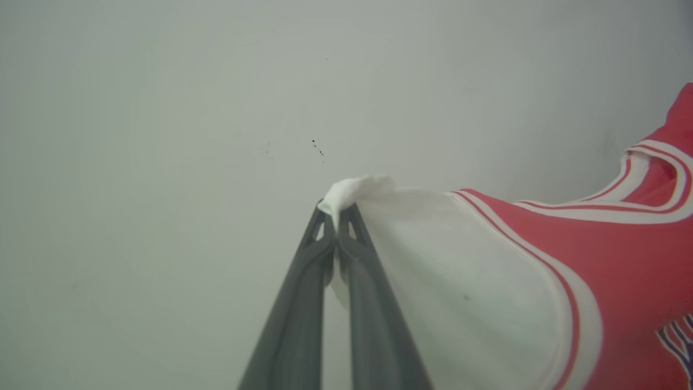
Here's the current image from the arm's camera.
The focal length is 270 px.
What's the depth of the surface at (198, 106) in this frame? 44.5 cm
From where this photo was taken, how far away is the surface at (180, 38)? 43.2 cm
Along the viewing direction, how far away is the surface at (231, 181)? 46.3 cm
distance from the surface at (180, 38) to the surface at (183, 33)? 1.0 cm
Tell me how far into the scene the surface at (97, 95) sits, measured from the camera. 41.2 cm
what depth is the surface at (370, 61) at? 49.0 cm
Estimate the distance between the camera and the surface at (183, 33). 43.2 cm
